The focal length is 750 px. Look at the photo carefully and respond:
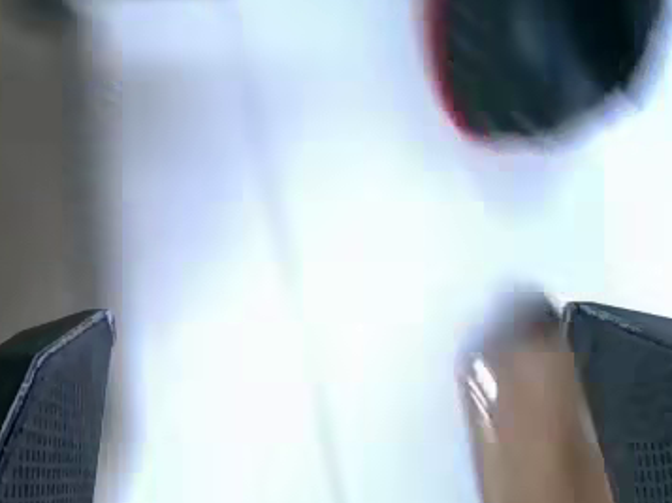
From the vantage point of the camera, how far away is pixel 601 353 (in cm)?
9.8

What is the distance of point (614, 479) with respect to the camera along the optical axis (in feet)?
0.309

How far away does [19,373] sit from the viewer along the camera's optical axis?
7.0 centimetres

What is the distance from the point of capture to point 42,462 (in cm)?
6.9

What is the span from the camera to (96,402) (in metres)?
0.092

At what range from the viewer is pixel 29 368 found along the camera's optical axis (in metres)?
0.071

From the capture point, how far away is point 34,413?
6.8cm

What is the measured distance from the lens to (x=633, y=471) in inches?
3.49

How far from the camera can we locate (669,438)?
0.266 ft

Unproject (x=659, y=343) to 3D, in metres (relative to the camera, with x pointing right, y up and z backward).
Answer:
(0.034, -0.010, -0.084)
